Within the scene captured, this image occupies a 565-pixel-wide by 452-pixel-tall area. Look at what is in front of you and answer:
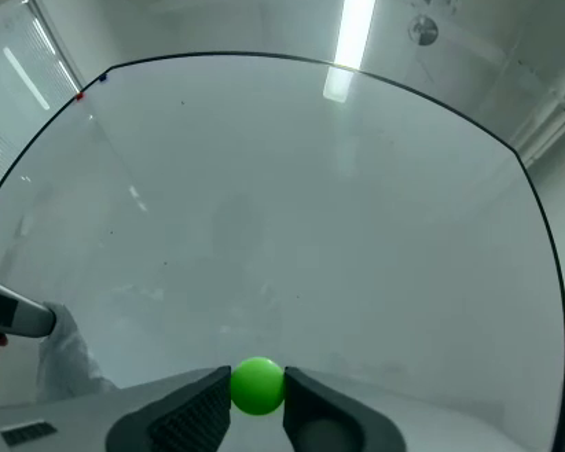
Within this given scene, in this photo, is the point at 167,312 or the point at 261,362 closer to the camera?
the point at 261,362

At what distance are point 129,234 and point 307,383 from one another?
0.207 metres

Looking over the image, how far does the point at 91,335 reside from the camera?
0.125 meters

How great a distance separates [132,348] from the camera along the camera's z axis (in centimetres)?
12.6

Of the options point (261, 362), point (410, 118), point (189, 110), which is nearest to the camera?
point (261, 362)

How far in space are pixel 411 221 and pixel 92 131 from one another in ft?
1.672

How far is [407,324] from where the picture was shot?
16.0 centimetres

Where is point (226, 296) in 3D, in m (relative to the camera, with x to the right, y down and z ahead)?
(-0.046, 0.057, 0.159)

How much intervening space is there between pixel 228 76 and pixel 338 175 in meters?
0.314

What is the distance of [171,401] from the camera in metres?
0.049

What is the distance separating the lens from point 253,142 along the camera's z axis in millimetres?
261

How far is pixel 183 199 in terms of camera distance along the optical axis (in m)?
0.203

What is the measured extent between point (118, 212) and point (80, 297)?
10.2 cm

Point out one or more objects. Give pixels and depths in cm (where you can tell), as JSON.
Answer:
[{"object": "paper", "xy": [70, 353], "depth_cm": 11.0}, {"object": "ceiling light", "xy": [356, 6]}]

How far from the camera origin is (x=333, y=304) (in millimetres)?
163

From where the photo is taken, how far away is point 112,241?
6.88 inches

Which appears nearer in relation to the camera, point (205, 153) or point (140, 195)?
point (140, 195)

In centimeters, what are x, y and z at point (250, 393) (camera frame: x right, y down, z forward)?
(-1.5, 8.9, 8.7)
